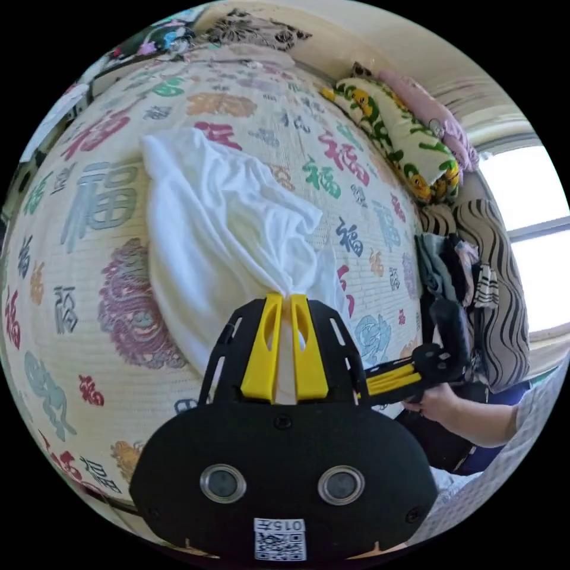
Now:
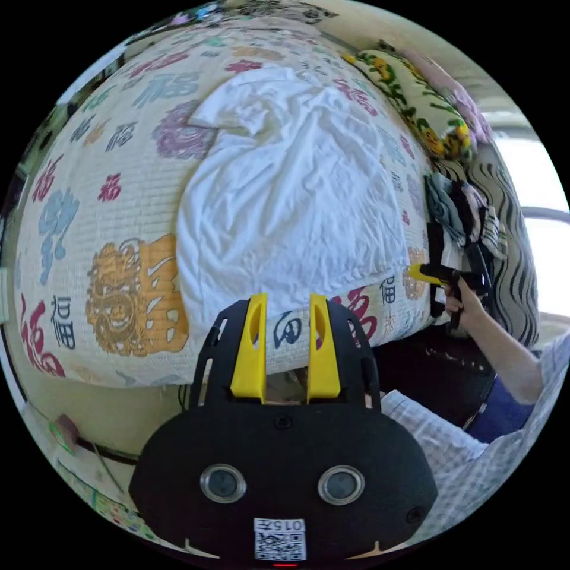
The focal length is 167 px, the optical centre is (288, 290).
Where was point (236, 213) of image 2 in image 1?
hidden
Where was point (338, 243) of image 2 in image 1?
hidden
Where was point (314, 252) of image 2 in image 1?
hidden
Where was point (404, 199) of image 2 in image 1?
[401, 294]
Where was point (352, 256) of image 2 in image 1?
hidden
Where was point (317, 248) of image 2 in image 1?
hidden
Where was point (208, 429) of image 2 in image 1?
on the gripper
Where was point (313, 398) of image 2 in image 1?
on the gripper
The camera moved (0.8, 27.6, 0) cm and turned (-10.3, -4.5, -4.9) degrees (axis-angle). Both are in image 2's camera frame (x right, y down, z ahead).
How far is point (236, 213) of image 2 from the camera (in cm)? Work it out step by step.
Same point in image 1: hidden, so can't triangulate
Depth by eye ≈ 23.2 cm
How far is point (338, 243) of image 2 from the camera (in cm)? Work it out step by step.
Same point in image 1: hidden, so can't triangulate
Depth by eye ≈ 30.0 cm
